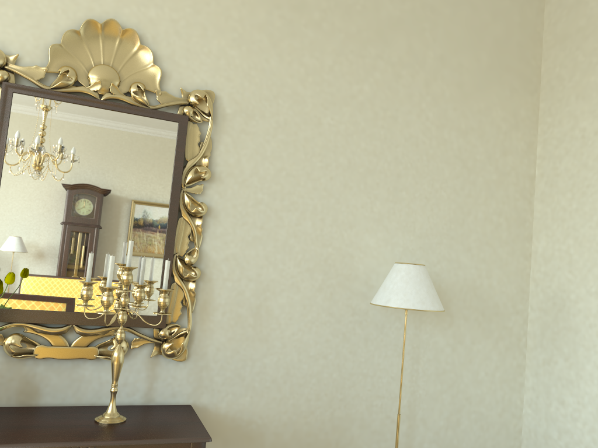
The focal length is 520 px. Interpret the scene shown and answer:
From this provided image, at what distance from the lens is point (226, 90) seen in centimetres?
271

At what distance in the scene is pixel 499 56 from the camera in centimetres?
339

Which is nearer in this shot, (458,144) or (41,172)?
(41,172)

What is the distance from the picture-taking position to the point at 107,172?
7.96 feet

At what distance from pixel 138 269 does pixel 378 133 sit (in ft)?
5.07

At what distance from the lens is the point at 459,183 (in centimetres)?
323

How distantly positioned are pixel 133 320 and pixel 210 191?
74 centimetres

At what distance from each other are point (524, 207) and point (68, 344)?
2.82 meters

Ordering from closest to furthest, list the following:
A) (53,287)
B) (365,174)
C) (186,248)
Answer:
(53,287), (186,248), (365,174)

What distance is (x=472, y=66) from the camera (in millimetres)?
3307

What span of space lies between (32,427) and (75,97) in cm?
142

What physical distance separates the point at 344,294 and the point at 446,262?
714 mm

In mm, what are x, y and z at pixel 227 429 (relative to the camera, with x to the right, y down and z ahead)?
(-363, 1046, 2631)

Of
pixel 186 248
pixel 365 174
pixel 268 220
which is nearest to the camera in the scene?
pixel 186 248

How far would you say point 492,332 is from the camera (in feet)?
10.7

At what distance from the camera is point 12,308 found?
7.41 feet

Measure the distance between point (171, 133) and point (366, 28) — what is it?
133cm

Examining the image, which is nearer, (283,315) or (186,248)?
(186,248)

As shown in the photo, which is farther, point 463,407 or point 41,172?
point 463,407

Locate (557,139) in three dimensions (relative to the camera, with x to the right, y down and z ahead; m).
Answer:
(1.66, -0.54, 3.32)

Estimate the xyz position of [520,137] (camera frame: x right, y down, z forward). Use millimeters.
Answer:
(1462, -574, 3425)

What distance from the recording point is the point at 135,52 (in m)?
2.53

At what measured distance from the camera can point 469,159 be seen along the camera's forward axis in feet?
10.7
